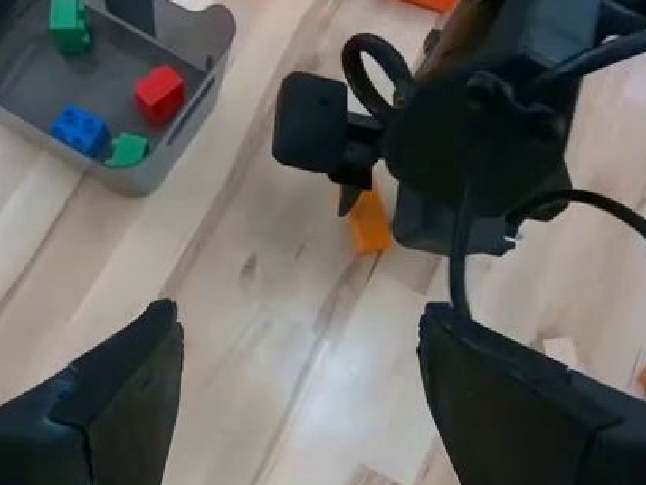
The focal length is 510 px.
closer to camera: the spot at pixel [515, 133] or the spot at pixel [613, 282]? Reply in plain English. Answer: The spot at pixel [515, 133] is nearer the lens.
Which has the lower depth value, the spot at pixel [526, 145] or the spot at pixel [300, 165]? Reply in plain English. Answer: The spot at pixel [526, 145] is closer.
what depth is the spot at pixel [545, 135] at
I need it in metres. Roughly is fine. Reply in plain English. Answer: About 0.18 metres from the camera.
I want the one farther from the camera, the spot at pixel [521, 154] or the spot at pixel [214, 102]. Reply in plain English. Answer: The spot at pixel [214, 102], by depth.
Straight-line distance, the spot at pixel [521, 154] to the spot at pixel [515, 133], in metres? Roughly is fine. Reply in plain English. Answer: About 0.01 metres apart.
